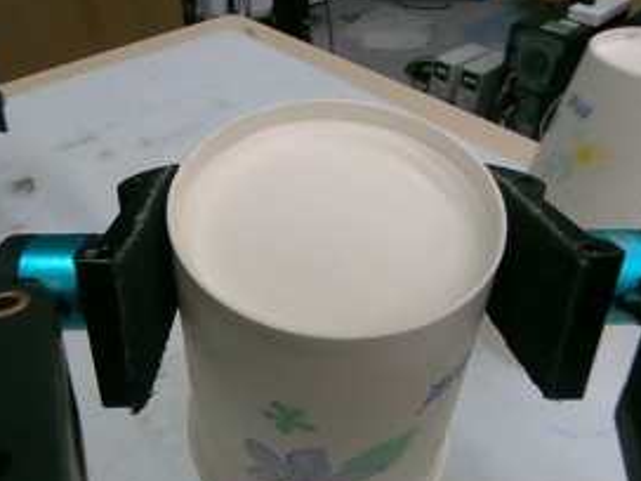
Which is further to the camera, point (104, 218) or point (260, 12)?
point (260, 12)

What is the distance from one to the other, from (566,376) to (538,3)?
280.8 cm

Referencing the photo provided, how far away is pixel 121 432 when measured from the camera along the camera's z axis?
0.263 m

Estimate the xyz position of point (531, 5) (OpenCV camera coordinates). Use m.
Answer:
(1.041, -1.165, 2.582)

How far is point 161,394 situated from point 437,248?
0.238m

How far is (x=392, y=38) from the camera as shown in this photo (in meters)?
2.287

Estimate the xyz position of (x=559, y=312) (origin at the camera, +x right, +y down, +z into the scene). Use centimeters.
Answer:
(3.6, 1.1, 8.0)

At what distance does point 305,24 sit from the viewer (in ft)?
4.841

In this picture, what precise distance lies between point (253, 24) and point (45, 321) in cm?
75.2

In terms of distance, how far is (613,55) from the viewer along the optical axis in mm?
206

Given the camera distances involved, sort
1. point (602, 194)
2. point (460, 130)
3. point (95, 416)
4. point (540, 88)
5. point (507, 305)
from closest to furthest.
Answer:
point (507, 305) < point (602, 194) < point (95, 416) < point (460, 130) < point (540, 88)

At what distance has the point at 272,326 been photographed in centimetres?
7.1

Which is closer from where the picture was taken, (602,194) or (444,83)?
(602,194)

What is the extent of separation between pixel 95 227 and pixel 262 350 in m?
0.345

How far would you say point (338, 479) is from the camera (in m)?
0.096

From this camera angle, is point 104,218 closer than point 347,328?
No

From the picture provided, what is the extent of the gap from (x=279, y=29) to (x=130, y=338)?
1.538m

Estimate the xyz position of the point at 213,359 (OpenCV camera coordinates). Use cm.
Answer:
(-1.8, 2.0, 8.5)

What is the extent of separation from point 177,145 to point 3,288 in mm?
417

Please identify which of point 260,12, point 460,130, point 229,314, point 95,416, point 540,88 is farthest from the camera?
point 260,12

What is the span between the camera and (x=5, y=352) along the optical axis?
0.185ft

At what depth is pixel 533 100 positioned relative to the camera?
1.560 metres

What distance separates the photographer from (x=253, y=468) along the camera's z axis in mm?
99
